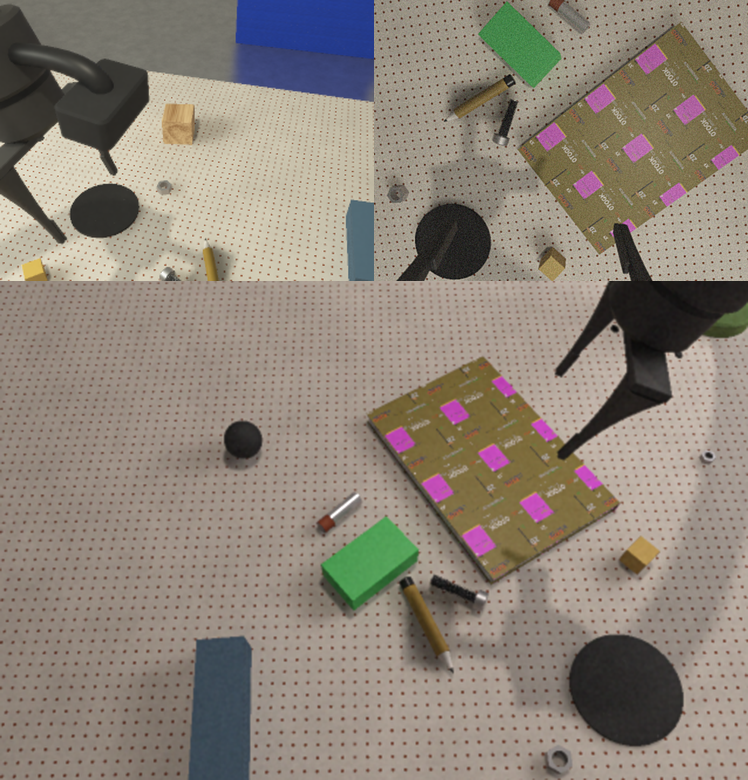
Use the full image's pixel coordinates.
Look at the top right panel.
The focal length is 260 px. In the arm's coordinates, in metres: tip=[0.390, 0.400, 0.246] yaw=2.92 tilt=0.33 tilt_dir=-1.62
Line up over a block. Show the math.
Block: pixel (520, 45)
Spot straight below the gripper: (559, 162)
Gap right in the image ≈ -0.045 m
Gap up in the image ≈ 0.128 m
Image right, in the arm's axes = (cos(yaw), sin(yaw)) = (cos(2.92), sin(2.92)) = (-0.976, 0.220)
Image up, in the arm's axes = (-sin(yaw), cos(yaw)) = (-0.220, -0.976)
Move = gap right * image right + gap up * image up = -0.045 * (-0.976, 0.220) + 0.128 * (-0.220, -0.976) = (0.016, -0.135) m
Target = tip + move = (0.390, 0.400) + (0.016, -0.135) = (0.406, 0.265) m
Distance to move = sqrt(0.016^2 + (-0.135)^2) = 0.136 m
Lined up before moving (within 0.02 m)? 0.136 >= 0.02, so no
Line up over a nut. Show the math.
Nut: pixel (393, 195)
Spot straight below the gripper: (559, 162)
Gap right in the image ≈ -0.206 m
Gap up in the image ≈ -0.050 m
Image right, in the arm's axes = (cos(yaw), sin(yaw)) = (cos(2.92), sin(2.92)) = (-0.976, 0.220)
Image up, in the arm's axes = (-sin(yaw), cos(yaw)) = (-0.220, -0.976)
Move = gap right * image right + gap up * image up = -0.206 * (-0.976, 0.220) + (-0.050) * (-0.220, -0.976) = (0.212, 0.003) m
Target = tip + move = (0.390, 0.400) + (0.212, 0.003) = (0.602, 0.403) m
Distance to move = sqrt(0.212^2 + 0.003^2) = 0.212 m
Lined up before moving (within 0.02 m)? 0.212 >= 0.02, so no
